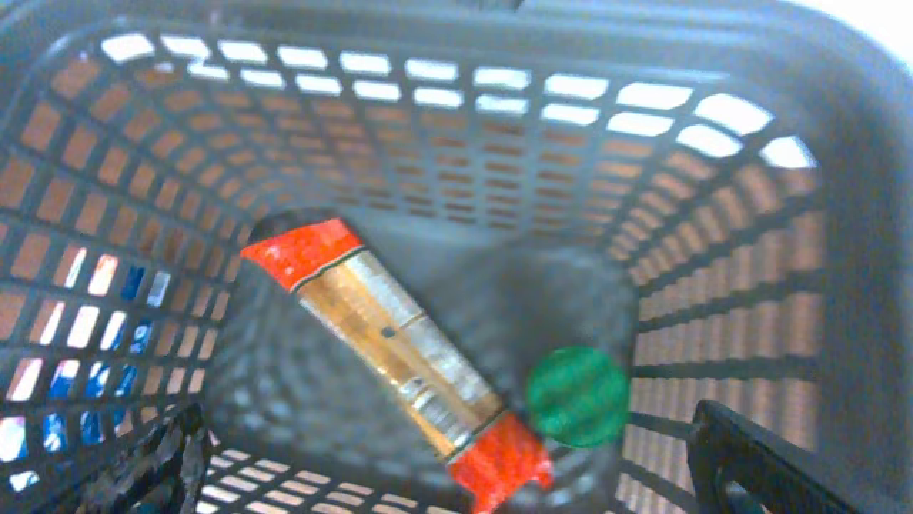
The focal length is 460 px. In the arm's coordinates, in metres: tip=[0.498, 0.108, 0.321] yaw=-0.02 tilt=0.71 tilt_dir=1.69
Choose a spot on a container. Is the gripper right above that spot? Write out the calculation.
Container: at (614, 169)
Where the gripper would land: (495, 398)
Gap right in the picture ≈ 0.078 m
Gap up in the picture ≈ 0.136 m
Picture right, in the arm's axes = (cos(yaw), sin(yaw)) = (cos(-0.02), sin(-0.02)) = (1.000, -0.020)
Picture up, in the arm's axes = (-sin(yaw), cos(yaw)) = (0.020, 1.000)
Move = gap right · picture right + gap up · picture up = 0.078 · (1.000, -0.020) + 0.136 · (0.020, 1.000) = (0.081, 0.134) m
New position = tip + move = (0.498, 0.108) + (0.081, 0.134) = (0.579, 0.242) m
Length of the move = √(0.081² + 0.134²) = 0.157 m
Lined up (within 0.02 m)? 0.157 ≥ 0.02, so no
